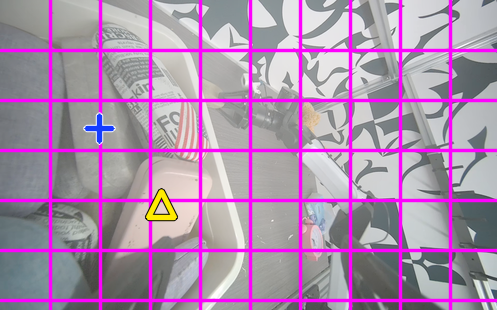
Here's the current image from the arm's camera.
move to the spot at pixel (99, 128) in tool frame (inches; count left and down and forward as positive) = (5.5, -1.3, 3.4)
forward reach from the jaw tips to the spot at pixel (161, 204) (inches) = 2.5
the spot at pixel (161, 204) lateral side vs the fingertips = left
